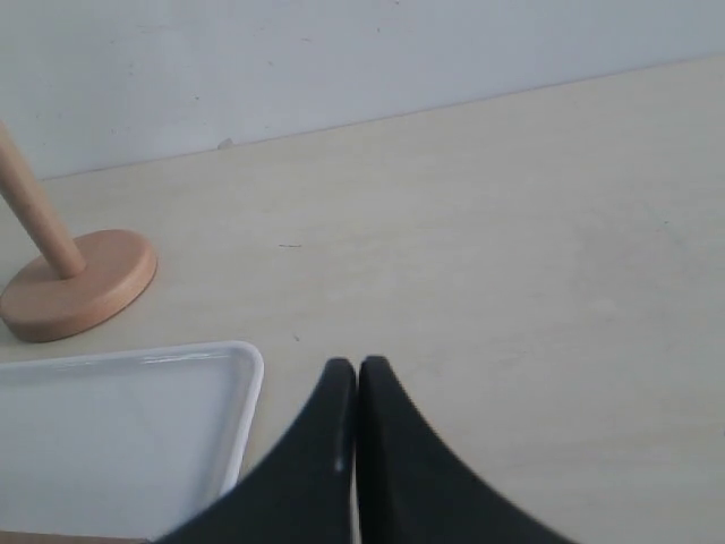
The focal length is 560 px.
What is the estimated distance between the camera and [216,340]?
41.4cm

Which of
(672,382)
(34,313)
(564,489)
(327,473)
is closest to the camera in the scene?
(327,473)

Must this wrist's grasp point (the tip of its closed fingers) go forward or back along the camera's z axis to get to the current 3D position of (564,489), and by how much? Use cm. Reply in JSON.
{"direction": "forward", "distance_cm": 15.3}

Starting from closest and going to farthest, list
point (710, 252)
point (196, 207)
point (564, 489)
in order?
point (564, 489) → point (710, 252) → point (196, 207)

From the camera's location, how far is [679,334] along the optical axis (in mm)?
332

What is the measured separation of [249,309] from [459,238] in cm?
17.7

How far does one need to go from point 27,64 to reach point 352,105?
0.369m

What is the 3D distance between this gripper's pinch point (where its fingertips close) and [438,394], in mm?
224

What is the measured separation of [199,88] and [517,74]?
1.205ft

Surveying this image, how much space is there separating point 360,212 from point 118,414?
0.849 ft

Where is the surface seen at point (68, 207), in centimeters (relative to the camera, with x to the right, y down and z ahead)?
(-33.9, -4.8, 65.4)

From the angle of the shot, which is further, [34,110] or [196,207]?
[34,110]

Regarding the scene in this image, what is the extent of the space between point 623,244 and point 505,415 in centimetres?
17.4

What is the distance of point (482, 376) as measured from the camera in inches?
13.24

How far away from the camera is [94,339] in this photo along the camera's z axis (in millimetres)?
444

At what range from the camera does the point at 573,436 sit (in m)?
0.294

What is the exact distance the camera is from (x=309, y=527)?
0.061 m

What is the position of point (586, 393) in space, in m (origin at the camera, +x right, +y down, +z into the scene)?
(0.125, 0.081, 0.313)

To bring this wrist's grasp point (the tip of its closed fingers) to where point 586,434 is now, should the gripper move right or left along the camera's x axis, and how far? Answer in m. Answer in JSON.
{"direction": "right", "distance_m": 0.118}

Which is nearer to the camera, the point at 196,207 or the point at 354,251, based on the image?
the point at 354,251

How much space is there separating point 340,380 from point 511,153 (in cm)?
48.6

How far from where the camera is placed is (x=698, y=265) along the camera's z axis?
0.375 meters

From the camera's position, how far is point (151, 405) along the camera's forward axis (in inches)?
14.74

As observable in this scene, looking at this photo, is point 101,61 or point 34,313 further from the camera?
point 101,61

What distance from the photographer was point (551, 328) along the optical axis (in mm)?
356

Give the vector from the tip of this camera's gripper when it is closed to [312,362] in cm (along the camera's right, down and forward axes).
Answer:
(-3.2, 4.4, 25.6)

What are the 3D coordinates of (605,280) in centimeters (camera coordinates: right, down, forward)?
(16.6, 2.1, 38.1)
